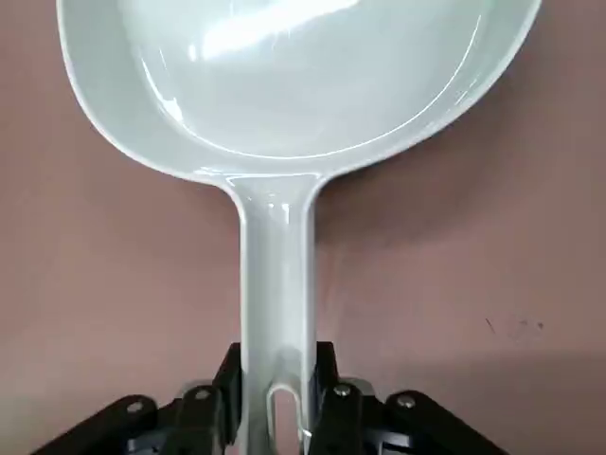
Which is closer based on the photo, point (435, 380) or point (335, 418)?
point (335, 418)

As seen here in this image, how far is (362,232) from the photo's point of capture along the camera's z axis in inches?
8.72

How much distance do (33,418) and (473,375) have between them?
0.323 meters

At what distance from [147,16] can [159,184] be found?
0.095 m

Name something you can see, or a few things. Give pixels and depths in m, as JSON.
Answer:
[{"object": "dustpan", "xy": [284, 76], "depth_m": 0.202}]

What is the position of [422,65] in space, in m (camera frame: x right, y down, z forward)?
(0.060, -0.082, 0.184)

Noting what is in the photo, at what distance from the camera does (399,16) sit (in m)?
0.189

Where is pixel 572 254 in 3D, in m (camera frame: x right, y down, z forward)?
(0.153, 0.015, 0.208)

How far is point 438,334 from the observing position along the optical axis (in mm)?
226

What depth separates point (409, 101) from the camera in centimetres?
18.5

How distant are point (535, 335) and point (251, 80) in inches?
8.82

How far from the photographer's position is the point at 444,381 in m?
0.232

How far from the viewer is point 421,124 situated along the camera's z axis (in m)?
0.165

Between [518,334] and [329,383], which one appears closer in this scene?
[329,383]

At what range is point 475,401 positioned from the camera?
0.759 ft

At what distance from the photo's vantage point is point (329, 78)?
7.81 inches

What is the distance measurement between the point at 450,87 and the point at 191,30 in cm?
14.4

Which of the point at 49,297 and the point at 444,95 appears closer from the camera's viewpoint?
the point at 444,95
